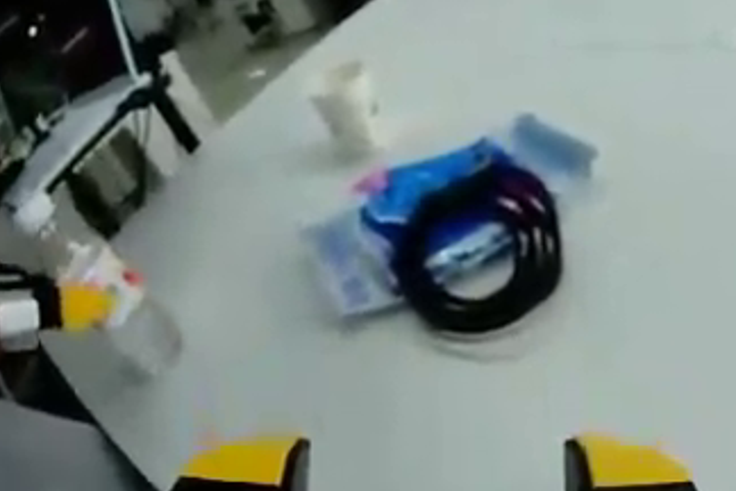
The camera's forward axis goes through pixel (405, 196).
**Question:** Using the camera axes x right, y down, z forward, what are the x, y, z coordinates of the bottle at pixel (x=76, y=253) in cm?
**Answer:** (-25.6, 2.9, 28.5)

**Question:** What translation vector, in cm, points from the camera to the cup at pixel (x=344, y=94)? Axes: x right, y down, z forward.
**Answer:** (-7.5, -11.0, 43.2)

